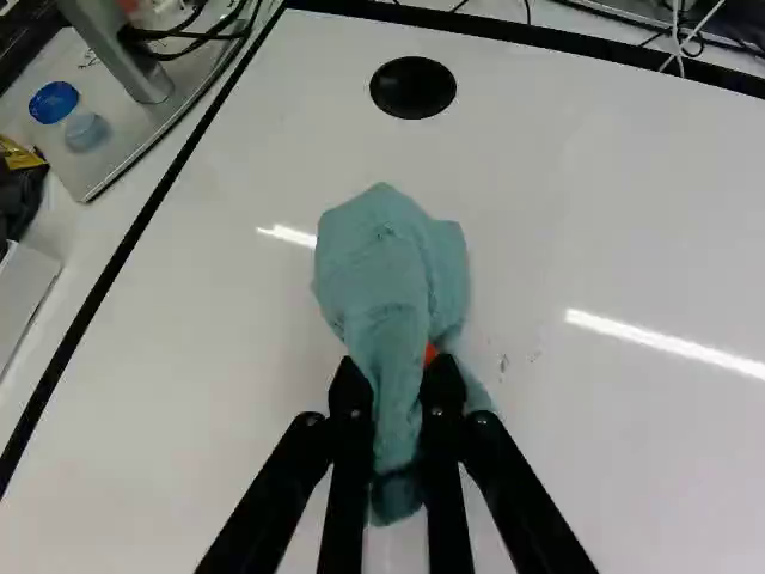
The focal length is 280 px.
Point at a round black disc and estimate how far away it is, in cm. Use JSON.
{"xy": [412, 87], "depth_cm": 28.1}
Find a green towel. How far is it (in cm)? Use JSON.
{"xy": [389, 256], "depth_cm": 14.2}
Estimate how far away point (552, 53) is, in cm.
29.2
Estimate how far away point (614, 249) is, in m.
0.222
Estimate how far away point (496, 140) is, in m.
0.259
